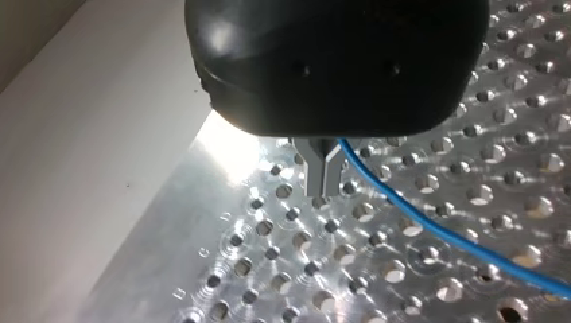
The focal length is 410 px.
* **the surface at 20,194 depth value:** 1.42 metres.
* **camera-to-surface at 477,179 distance:** 0.16 metres.
* **nearer of the surface at 93,106 and the surface at 23,302:** The surface at 23,302.
* **depth at the surface at 323,236:** 0.17 metres.
* **sensor-to-surface at 53,49 distance:** 1.99 metres.
